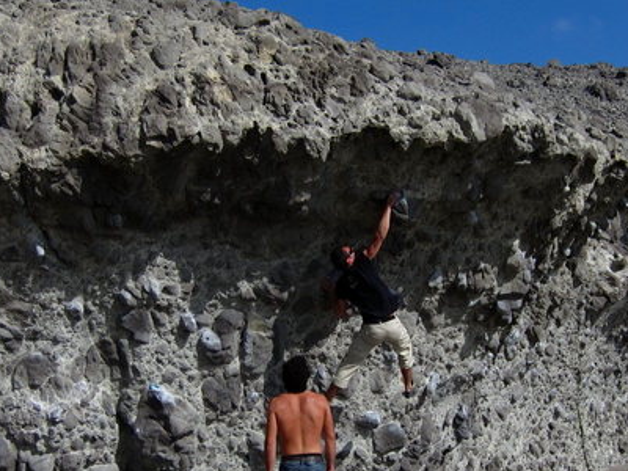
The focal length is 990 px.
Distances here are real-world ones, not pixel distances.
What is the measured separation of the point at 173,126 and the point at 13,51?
1186 mm

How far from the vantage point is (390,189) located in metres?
7.52

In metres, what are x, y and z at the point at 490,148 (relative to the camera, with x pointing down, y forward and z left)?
(-0.69, 7.86, -1.40)

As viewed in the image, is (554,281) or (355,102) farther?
(554,281)

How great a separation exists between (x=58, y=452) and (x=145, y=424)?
59 cm

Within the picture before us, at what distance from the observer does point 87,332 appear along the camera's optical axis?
22.3ft

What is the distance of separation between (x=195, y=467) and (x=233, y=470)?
11.6 inches

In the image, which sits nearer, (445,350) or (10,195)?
(10,195)

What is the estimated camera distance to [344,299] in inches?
292

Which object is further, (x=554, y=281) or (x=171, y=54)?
(x=554, y=281)

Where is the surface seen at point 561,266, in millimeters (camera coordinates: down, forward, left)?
(303, 9754, -2460)

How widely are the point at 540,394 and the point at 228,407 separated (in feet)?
13.8

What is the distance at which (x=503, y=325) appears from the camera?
9.09 m

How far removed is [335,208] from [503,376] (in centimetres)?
299

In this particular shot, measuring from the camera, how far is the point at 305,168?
7064 mm

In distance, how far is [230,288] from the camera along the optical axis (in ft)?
23.6

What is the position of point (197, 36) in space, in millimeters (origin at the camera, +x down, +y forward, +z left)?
(-1393, 7162, 819)

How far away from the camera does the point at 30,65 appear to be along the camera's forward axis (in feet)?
22.1

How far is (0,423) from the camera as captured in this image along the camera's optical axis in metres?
6.46

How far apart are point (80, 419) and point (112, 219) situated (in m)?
1.36

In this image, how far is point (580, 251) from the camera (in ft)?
33.4
